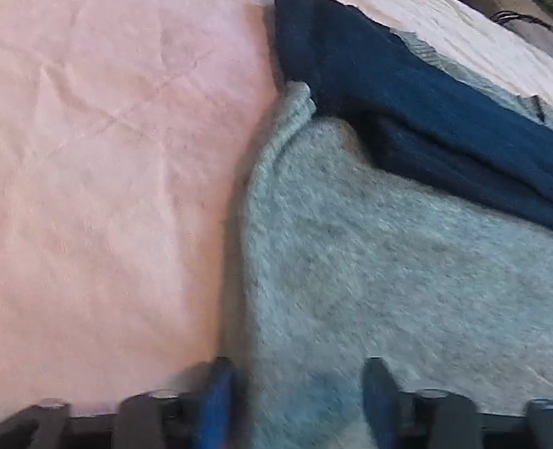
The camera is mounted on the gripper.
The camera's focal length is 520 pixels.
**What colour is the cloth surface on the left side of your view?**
It is pale pink.

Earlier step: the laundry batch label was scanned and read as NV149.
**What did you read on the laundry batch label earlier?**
The laundry batch label read NV149.

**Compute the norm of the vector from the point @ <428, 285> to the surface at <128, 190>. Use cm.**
13.7 cm

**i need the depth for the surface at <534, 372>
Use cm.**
22.0 cm

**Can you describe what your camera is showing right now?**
Folded grey and navy blue fabric, which looks like clothing, lies on a pale pink cloth surface, with dark gripper parts blurred along the bottom edge.

